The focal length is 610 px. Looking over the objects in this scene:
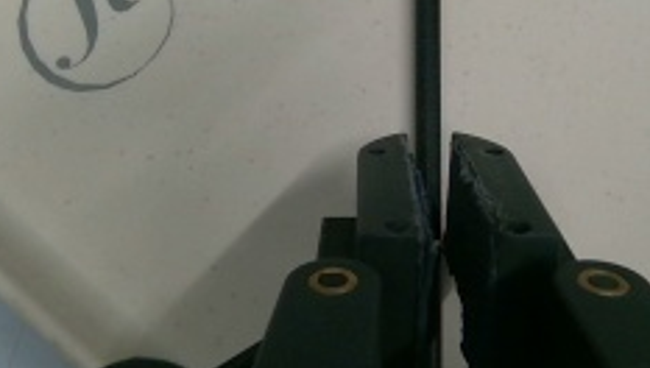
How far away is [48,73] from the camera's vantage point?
0.121 m

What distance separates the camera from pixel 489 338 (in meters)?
0.077

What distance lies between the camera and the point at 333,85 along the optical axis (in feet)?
0.408

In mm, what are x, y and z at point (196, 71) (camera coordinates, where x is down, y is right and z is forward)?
(-23, -25, 123)

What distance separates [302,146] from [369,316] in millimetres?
60

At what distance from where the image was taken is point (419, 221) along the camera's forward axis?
81 millimetres

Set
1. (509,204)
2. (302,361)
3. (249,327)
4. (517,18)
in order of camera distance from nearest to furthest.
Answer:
(302,361)
(509,204)
(249,327)
(517,18)

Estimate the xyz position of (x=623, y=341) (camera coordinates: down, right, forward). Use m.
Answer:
(0.016, 0.030, 0.059)

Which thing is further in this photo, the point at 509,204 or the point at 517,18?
the point at 517,18

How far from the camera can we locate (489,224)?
77mm

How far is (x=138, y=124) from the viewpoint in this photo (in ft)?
0.391

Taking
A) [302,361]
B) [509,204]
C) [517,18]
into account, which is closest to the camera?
[302,361]

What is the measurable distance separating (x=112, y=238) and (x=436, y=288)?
59 mm

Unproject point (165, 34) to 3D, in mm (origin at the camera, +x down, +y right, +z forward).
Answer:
(-31, -32, 125)

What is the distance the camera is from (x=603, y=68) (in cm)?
13.0

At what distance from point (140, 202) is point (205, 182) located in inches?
0.47

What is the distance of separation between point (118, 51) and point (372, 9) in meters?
0.053

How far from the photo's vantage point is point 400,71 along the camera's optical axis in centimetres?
12.6

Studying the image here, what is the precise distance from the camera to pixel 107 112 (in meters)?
0.119

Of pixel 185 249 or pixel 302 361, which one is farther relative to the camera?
pixel 185 249

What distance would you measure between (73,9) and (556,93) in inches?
4.02

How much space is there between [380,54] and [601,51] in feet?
0.167

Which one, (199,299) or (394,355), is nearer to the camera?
(394,355)
